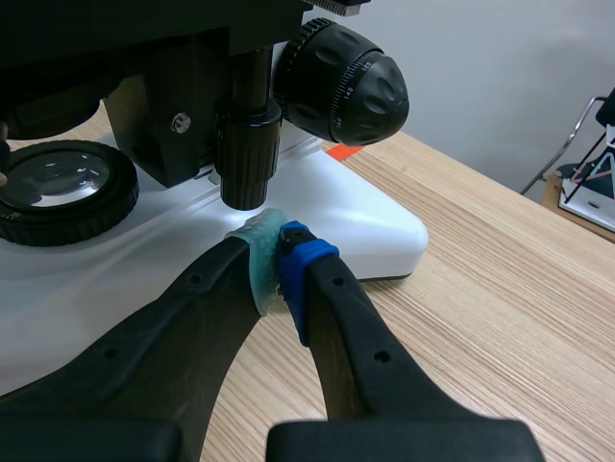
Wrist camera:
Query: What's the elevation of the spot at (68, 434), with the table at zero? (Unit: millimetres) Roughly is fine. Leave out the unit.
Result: 157
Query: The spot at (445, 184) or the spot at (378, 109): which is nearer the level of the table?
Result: spot at (445, 184)
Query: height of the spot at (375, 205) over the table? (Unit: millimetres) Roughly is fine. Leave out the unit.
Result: 49
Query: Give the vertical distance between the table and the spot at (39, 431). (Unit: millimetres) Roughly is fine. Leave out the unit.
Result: 157
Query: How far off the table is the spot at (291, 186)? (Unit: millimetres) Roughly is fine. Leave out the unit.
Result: 59
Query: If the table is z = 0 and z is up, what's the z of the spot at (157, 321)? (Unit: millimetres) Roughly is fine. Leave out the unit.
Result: 138
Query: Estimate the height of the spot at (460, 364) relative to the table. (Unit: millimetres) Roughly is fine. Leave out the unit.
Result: 0
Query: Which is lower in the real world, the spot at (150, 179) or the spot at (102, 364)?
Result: spot at (150, 179)
